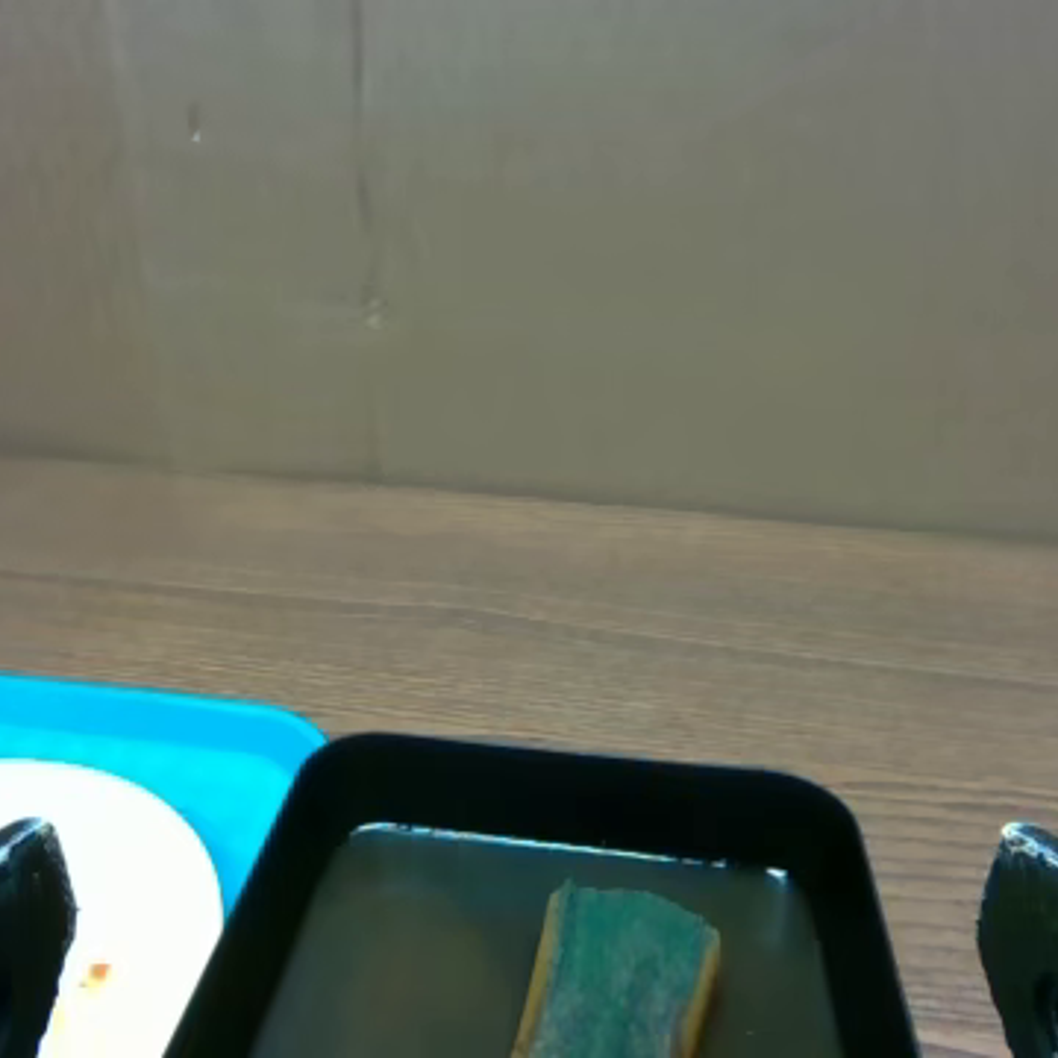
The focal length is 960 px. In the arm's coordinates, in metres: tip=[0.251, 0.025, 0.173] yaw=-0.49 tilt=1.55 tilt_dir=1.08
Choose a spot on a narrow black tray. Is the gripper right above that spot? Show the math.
Narrow black tray: at (433, 833)
Where the gripper would land: below the image
Gap right in the image ≈ -0.027 m
Gap up in the image ≈ 0.194 m
Image right, in the arm's axes = (cos(yaw), sin(yaw)) = (cos(-0.49), sin(-0.49)) = (0.882, -0.471)
Image up, in the arm's axes = (-sin(yaw), cos(yaw)) = (0.471, 0.882)
Move = gap right * image right + gap up * image up = -0.027 * (0.882, -0.471) + 0.194 * (0.471, 0.882) = (0.068, 0.184) m
Goal = tip + move = (0.251, 0.025) + (0.068, 0.184) = (0.319, 0.209) m
Distance to move = sqrt(0.068^2 + 0.184^2) = 0.196 m
Lined up (within 0.02 m)? 0.196 >= 0.02, so no
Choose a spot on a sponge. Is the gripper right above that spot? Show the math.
Sponge: at (624, 974)
Where the gripper would land: below the image
Gap right in the image ≈ 0.034 m
Gap up in the image ≈ 0.118 m
Image right, in the arm's axes = (cos(yaw), sin(yaw)) = (cos(-0.49), sin(-0.49)) = (0.882, -0.471)
Image up, in the arm's axes = (-sin(yaw), cos(yaw)) = (0.471, 0.882)
Move = gap right * image right + gap up * image up = 0.034 * (0.882, -0.471) + 0.118 * (0.471, 0.882) = (0.086, 0.088) m
Goal = tip + move = (0.251, 0.025) + (0.086, 0.088) = (0.337, 0.113) m
Distance to move = sqrt(0.086^2 + 0.088^2) = 0.123 m
Lined up (within 0.02 m)? 0.123 >= 0.02, so no
